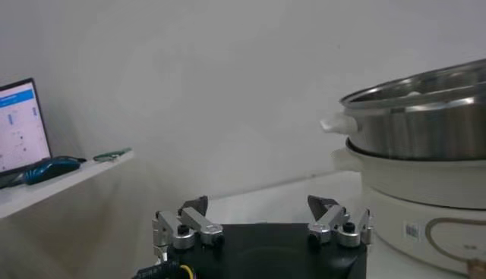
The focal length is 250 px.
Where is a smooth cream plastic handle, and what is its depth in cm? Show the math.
Location: (339, 124)
Edges: (320, 121), (357, 124)
Apparent size = sqrt((357 - 320)^2 + (124 - 121)^2) = 37 px
Physical size: about 5.8 cm
Distance from the camera = focal length * physical size / apparent size = 250 * 5.8 / 37 = 39.2 cm
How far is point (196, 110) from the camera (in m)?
0.71
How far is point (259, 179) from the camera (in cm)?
73.1
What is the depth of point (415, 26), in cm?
59.9
